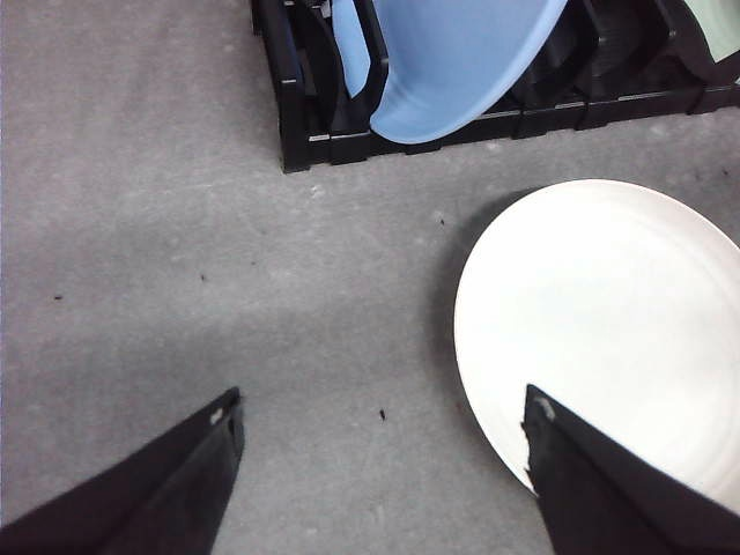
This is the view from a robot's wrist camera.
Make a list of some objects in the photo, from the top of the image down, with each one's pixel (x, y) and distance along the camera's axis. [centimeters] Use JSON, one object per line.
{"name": "blue plate", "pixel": [451, 61], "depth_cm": 29.1}
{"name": "black dish rack", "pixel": [602, 63], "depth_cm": 36.8}
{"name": "white plate", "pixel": [620, 302], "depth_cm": 32.7}

